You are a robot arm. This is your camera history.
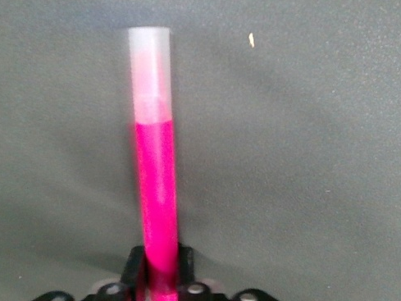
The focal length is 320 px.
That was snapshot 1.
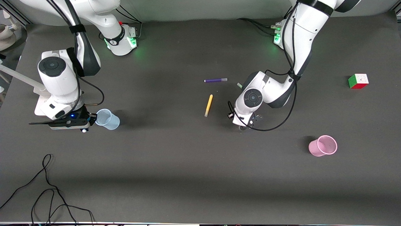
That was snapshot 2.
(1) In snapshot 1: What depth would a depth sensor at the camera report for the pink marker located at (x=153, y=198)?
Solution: 13.4cm
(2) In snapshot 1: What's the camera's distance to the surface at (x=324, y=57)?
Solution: 12.9cm
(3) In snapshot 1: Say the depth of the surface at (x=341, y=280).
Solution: 16.2cm
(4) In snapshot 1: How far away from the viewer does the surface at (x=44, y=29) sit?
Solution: 12.5cm
